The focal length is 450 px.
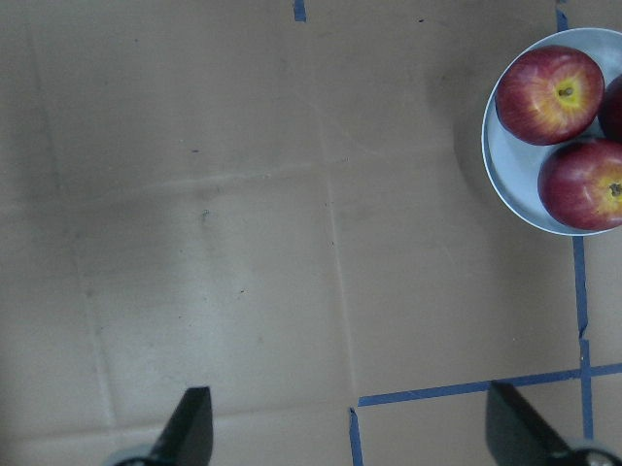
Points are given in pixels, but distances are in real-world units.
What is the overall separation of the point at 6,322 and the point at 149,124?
0.242m

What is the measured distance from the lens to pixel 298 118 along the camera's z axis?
41.9 cm

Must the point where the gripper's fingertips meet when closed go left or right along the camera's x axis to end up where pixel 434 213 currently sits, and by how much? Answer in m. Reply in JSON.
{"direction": "right", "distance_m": 0.102}

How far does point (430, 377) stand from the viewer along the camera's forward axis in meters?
0.447

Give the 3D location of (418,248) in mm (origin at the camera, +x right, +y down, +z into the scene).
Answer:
(98, 17, 432)

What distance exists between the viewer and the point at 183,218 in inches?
16.87

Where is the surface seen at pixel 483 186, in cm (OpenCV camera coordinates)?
(15.8, -4.1, 42.6)

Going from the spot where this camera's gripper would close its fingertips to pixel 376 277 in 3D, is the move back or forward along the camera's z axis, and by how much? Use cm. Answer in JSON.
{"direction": "forward", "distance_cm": 27.6}

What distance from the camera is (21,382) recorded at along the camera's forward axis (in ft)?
1.464

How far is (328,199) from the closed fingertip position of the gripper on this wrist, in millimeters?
282

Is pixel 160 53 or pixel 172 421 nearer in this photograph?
pixel 172 421

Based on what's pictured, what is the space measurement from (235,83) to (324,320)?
0.788 ft

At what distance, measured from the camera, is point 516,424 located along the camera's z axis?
0.123 m

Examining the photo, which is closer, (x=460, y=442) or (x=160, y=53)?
(x=160, y=53)

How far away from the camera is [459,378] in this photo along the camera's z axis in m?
0.447

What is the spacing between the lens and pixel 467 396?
45.0 cm

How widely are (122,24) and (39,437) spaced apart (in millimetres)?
415

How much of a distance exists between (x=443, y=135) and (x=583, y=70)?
4.74 inches

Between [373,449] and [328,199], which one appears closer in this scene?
[328,199]

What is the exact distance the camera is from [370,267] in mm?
435

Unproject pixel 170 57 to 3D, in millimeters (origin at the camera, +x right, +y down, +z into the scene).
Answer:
(-134, -158, 412)

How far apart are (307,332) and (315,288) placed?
45mm

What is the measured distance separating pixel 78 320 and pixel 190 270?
0.122m

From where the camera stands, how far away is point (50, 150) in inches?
16.56

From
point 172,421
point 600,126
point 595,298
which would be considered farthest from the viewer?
point 595,298

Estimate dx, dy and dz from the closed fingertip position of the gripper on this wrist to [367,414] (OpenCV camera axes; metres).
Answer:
(0.040, 0.125, 0.291)

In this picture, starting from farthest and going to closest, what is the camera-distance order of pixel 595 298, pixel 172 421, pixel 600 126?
1. pixel 595 298
2. pixel 600 126
3. pixel 172 421
